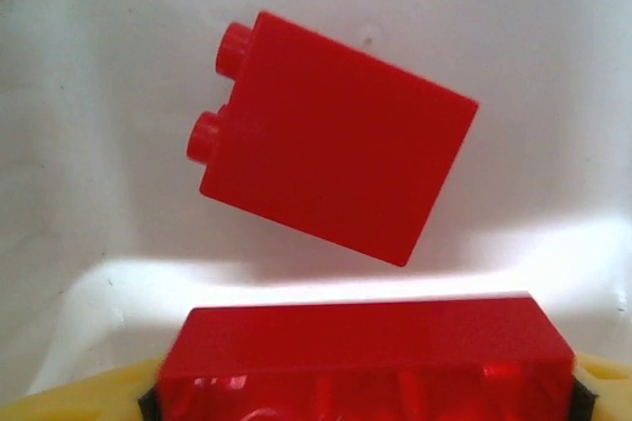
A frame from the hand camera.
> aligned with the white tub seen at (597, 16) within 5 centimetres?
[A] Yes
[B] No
B
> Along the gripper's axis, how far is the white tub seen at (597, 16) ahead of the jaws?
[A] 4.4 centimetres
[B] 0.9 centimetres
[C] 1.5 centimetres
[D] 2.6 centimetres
A
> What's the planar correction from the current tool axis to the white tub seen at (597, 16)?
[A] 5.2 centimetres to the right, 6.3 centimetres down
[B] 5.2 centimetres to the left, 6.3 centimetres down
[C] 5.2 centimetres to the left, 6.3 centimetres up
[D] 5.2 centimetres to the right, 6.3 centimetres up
D
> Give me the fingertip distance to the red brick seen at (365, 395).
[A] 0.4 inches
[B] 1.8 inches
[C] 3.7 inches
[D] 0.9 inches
D
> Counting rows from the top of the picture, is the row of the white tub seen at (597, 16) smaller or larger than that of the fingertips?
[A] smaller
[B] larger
A
